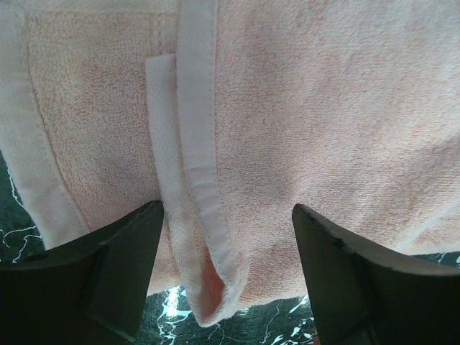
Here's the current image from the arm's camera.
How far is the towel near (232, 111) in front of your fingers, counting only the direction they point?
22 millimeters
